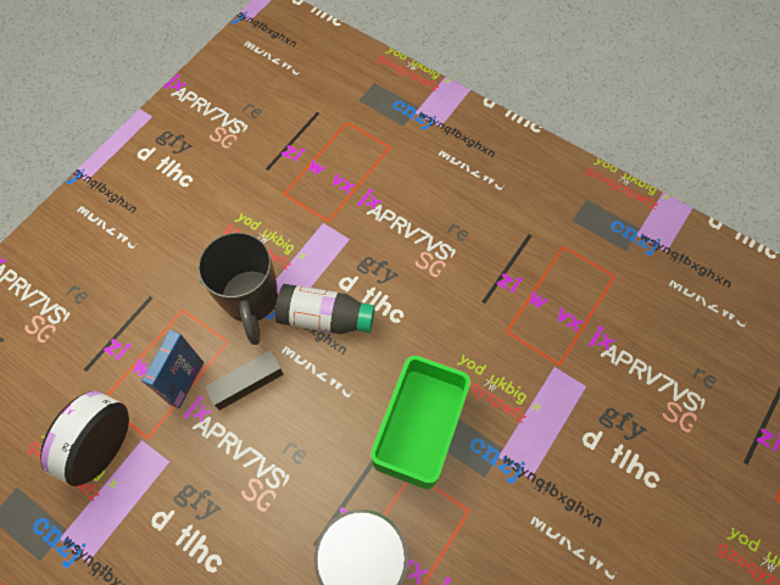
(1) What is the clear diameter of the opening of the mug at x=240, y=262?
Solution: 7 cm
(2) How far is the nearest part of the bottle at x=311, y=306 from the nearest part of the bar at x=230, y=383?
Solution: 3 cm
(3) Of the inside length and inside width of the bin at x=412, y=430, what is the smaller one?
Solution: 6 cm
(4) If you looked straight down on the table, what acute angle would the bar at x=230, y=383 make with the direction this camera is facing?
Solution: 60 deg
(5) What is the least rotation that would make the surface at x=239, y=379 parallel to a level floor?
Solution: 0 deg
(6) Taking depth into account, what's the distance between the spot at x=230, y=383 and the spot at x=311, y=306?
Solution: 11 cm
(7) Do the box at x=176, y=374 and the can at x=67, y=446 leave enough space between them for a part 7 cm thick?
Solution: no
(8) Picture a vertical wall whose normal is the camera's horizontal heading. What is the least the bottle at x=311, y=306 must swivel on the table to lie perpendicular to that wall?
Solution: 79 deg
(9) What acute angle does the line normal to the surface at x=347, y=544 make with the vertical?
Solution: 0 deg
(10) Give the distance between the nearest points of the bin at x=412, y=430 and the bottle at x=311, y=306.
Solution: 5 cm
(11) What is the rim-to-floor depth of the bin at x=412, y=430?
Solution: 4 cm
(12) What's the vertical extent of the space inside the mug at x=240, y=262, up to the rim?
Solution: 8 cm
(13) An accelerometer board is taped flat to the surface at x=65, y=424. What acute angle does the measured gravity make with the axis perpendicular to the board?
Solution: 3 deg
